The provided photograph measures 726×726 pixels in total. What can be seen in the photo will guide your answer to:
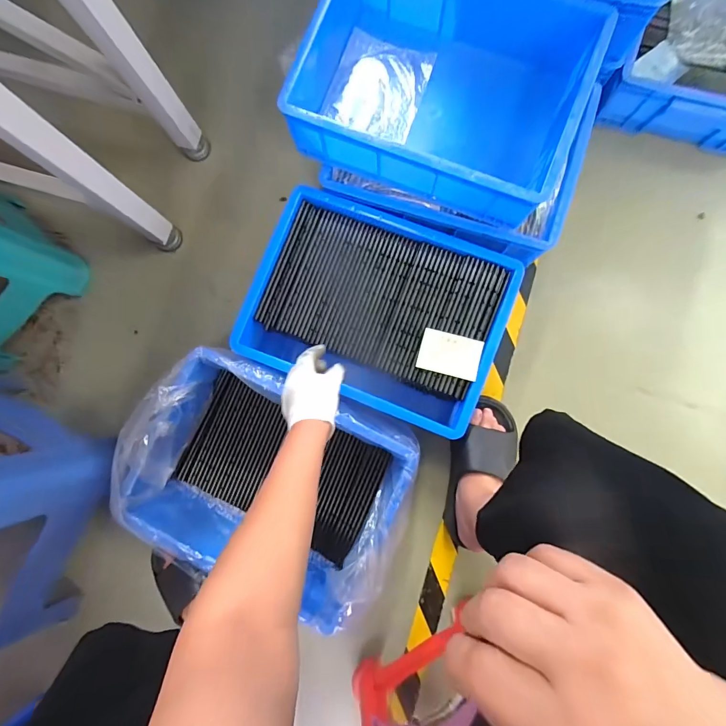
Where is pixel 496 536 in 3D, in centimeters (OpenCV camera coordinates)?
(17.1, 22.2, 48.9)

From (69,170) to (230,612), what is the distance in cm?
58.7

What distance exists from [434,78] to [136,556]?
114.7cm

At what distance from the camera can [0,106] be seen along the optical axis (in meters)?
0.42

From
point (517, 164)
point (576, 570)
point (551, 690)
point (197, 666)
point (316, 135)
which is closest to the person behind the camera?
point (551, 690)

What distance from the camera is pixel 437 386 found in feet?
2.00

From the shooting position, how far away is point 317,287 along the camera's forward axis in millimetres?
667

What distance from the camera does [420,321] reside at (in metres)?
0.62

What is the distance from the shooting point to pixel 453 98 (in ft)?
2.11

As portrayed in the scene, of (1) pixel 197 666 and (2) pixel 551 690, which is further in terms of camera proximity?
(1) pixel 197 666

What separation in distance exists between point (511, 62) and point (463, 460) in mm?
651

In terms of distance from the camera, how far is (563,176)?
24.86 inches

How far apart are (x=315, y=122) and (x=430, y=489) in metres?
0.62

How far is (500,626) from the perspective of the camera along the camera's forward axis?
17.2 centimetres

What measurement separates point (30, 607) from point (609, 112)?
52.08 inches

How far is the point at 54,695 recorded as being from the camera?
38.3 cm

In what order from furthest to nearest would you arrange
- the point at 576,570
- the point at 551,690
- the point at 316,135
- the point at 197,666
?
the point at 316,135, the point at 197,666, the point at 576,570, the point at 551,690

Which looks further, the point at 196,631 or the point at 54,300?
the point at 54,300

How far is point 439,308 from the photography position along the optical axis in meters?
0.62

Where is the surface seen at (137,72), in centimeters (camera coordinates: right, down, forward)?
(-34.3, -44.1, 57.9)

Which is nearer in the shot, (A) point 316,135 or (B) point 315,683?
(A) point 316,135

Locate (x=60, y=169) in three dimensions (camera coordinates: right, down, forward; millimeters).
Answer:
(-402, -257, 507)

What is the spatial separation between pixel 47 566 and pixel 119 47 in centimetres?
79.6
